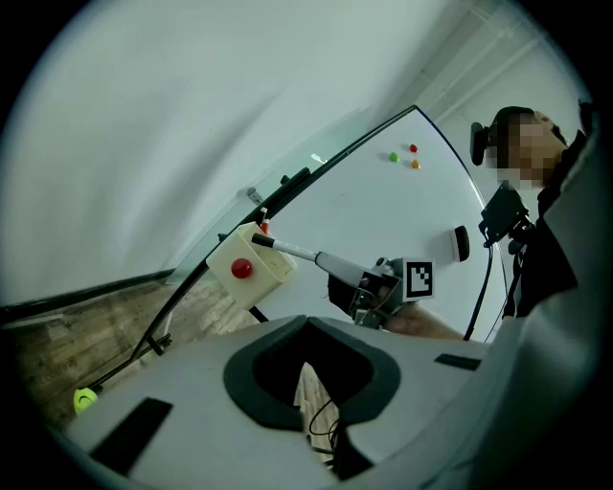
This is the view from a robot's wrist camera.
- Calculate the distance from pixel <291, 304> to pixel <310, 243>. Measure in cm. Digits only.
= 15
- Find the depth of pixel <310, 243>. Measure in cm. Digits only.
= 33
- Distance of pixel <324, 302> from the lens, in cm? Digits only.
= 32
